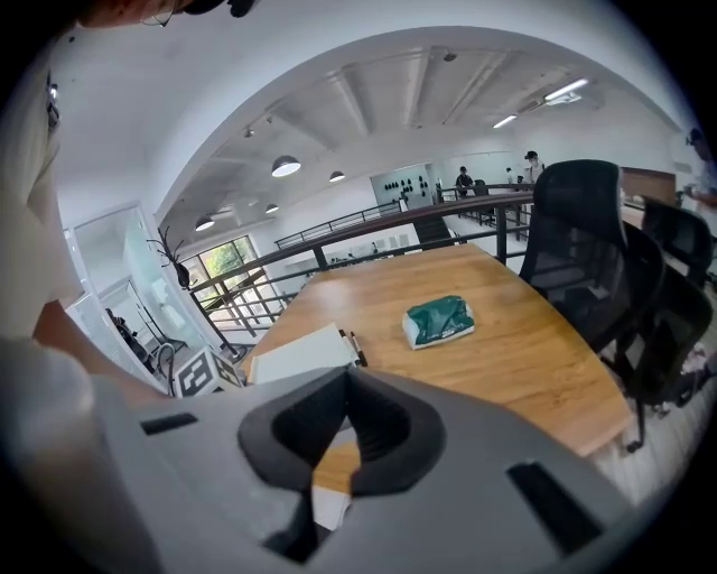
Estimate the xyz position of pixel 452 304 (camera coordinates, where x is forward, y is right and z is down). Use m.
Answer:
(0.371, 0.239, 0.043)

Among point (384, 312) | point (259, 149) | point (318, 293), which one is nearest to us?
point (384, 312)

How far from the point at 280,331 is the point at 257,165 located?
16.046 feet

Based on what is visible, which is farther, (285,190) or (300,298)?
(285,190)

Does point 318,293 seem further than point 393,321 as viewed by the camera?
Yes

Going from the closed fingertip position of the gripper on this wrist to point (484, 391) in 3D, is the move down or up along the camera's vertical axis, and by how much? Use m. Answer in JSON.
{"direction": "down", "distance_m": 0.141}

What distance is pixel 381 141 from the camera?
431.2cm

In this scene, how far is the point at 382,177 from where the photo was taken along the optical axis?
16.629 ft

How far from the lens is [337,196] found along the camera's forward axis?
533.2 cm

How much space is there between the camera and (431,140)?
4.08 metres

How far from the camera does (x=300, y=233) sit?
5.97m

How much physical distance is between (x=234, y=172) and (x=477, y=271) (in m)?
5.29

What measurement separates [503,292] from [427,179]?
20.648ft

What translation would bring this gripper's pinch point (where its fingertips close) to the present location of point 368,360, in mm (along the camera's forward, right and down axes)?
(293, 46, 131)

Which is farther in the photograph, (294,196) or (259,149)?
(294,196)

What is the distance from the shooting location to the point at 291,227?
597.1 cm

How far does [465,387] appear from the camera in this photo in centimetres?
25.9

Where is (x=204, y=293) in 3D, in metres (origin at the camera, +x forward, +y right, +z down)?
(3.818, -4.092, 0.187)

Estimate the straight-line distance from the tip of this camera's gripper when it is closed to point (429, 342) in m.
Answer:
0.32

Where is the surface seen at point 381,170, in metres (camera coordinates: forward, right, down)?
(4.859, 0.951, -3.765)

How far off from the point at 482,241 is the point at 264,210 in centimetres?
621.3

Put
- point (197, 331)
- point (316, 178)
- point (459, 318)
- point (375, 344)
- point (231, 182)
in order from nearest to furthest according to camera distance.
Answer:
point (459, 318) → point (375, 344) → point (197, 331) → point (231, 182) → point (316, 178)

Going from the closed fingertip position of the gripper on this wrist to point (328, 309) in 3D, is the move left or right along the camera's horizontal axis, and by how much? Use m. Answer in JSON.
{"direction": "left", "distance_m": 0.088}

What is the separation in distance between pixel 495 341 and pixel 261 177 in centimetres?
606.5

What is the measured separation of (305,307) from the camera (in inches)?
29.56

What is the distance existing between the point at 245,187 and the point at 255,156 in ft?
4.17

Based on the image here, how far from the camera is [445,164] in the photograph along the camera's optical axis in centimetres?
474.1
